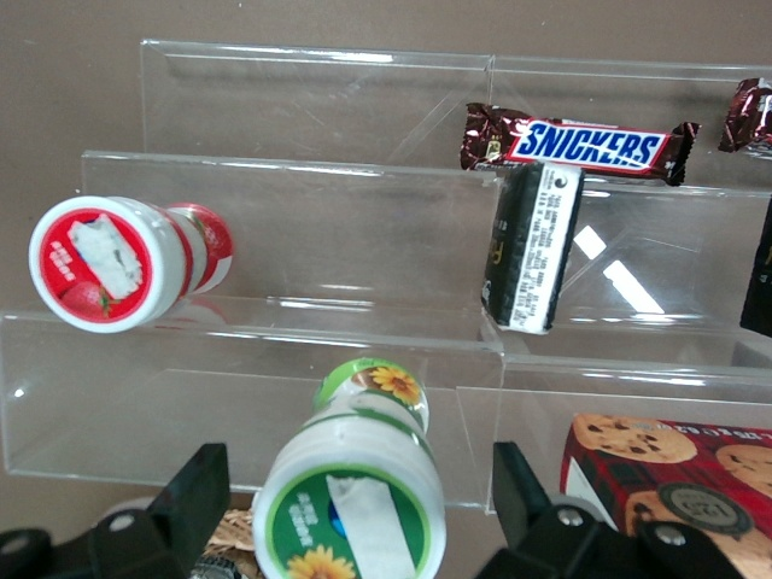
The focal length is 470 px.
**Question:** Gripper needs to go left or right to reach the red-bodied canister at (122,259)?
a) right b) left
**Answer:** b

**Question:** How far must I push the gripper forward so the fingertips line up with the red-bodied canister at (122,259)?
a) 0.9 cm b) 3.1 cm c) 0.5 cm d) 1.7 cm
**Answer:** b

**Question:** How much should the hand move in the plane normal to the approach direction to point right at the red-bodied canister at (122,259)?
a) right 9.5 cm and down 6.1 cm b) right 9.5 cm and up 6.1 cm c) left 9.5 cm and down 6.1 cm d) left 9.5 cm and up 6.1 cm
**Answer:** d

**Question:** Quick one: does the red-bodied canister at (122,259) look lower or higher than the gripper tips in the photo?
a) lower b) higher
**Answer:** b

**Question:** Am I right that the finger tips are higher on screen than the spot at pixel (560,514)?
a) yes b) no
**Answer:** a

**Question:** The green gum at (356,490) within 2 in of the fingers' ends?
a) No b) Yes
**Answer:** b

